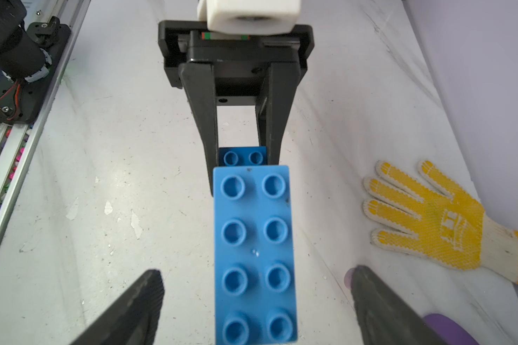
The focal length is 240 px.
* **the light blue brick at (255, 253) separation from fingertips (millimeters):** 13
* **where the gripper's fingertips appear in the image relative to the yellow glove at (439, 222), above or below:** below
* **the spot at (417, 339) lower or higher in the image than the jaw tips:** lower
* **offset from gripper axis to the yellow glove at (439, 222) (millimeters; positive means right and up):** (278, -168)
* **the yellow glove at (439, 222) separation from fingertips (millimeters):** 388
